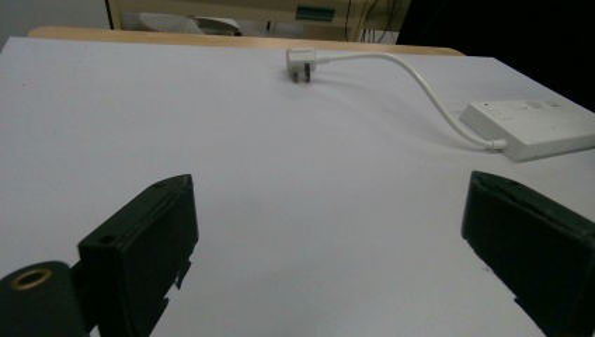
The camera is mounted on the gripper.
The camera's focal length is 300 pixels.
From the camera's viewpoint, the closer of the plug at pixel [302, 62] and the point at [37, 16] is the plug at pixel [302, 62].
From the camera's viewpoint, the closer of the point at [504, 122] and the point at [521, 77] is the point at [504, 122].
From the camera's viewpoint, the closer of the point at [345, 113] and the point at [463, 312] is the point at [463, 312].
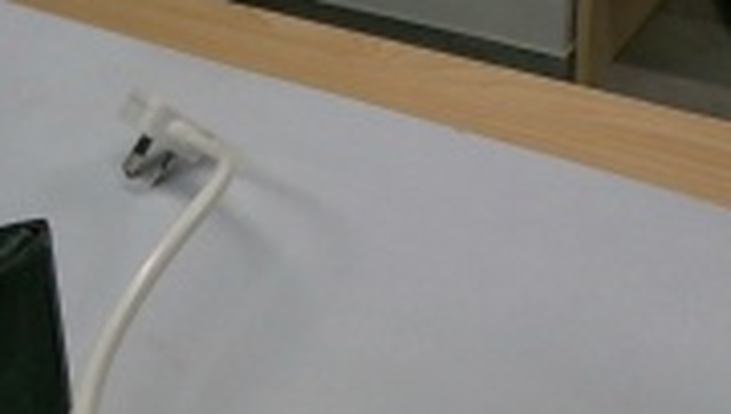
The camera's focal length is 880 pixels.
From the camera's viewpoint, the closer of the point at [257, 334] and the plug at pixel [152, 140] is the point at [257, 334].
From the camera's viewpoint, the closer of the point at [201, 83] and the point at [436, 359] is the point at [436, 359].
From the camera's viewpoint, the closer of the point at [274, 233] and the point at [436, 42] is the point at [274, 233].
